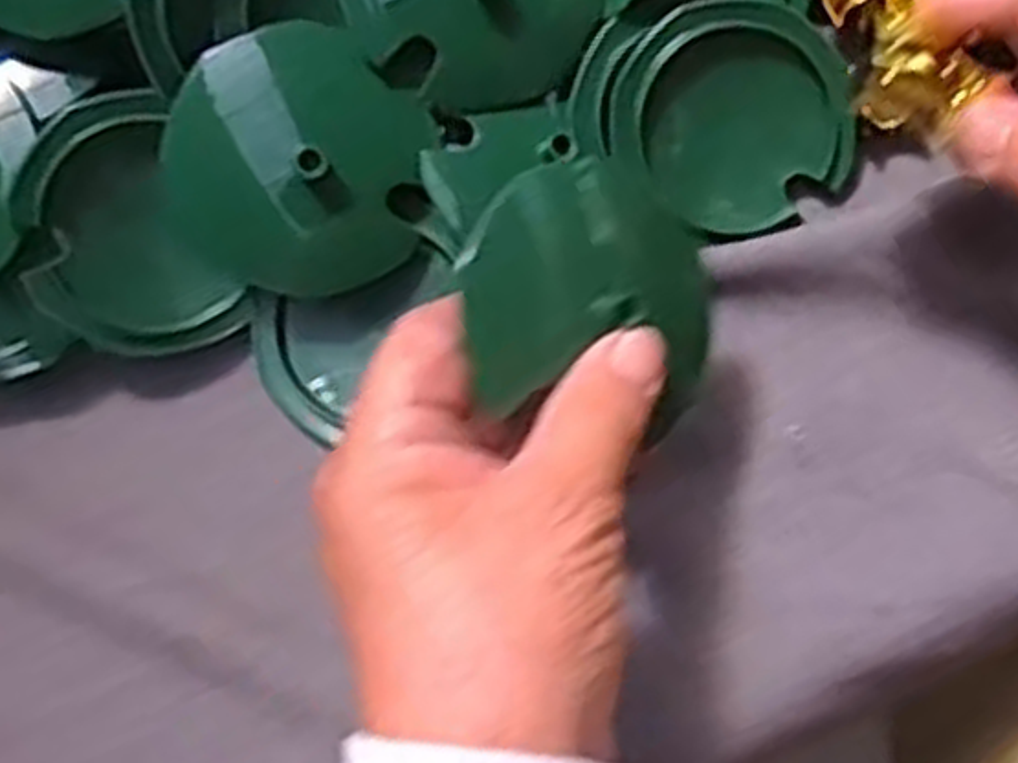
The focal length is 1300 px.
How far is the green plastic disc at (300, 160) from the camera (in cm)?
43.1
